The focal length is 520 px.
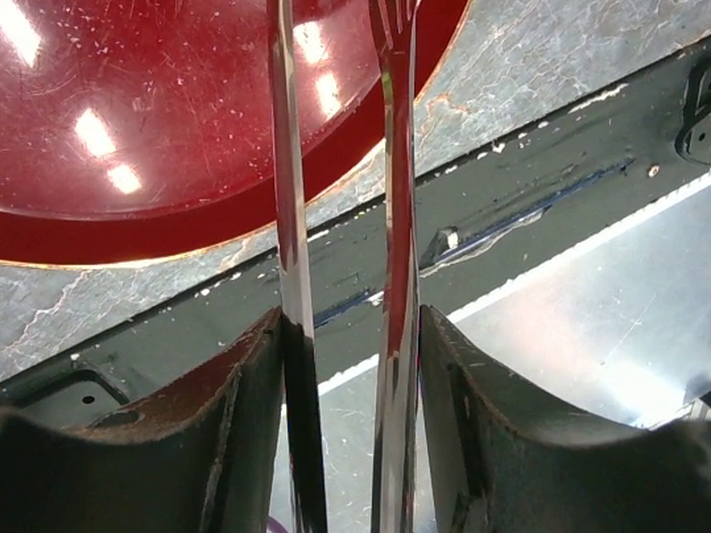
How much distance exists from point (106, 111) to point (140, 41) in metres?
0.03

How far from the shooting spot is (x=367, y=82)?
0.25 m

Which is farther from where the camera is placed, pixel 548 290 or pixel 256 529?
pixel 548 290

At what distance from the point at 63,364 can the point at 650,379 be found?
0.57 meters

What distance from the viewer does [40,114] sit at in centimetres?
20.2

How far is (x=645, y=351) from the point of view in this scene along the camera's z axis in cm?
52.9

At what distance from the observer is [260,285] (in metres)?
0.30

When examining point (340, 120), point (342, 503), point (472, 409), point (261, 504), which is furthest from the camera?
point (342, 503)

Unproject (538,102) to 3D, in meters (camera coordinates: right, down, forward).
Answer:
(0.108, -0.096, 0.298)

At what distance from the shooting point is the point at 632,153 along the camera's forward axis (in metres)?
0.35

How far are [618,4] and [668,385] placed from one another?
483 mm

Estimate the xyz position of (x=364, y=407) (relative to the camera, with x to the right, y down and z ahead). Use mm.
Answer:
(7, 107, 397)

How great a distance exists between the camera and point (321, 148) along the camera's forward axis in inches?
9.97

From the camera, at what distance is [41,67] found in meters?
0.19

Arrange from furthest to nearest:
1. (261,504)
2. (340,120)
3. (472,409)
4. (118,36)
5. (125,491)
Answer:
(340,120), (118,36), (261,504), (472,409), (125,491)

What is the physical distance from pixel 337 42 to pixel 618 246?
11.40 inches

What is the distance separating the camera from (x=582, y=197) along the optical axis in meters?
0.36

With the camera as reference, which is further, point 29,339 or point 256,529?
point 29,339

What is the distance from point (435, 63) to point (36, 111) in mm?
168

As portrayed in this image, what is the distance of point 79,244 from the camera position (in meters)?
0.22

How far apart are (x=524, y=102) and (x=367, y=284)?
14.3cm

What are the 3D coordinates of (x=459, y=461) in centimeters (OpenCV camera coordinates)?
(1.7, 3.1, 8.3)

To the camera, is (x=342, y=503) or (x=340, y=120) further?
(x=342, y=503)
